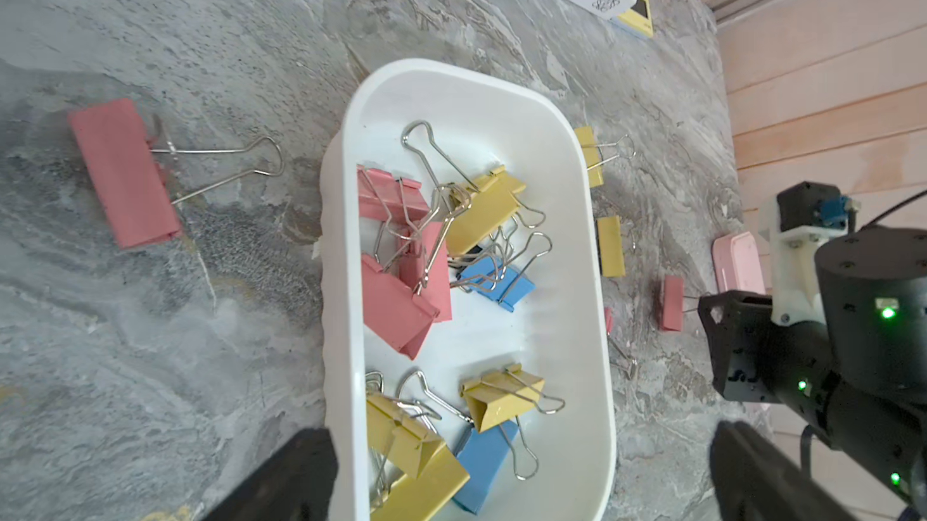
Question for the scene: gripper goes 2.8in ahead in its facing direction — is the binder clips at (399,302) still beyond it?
Yes.
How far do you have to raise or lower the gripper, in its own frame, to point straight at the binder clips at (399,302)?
1.9in down.
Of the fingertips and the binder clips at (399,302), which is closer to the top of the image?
The binder clips at (399,302).
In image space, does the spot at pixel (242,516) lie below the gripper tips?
Yes.
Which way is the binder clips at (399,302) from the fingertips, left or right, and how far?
2.3in left.
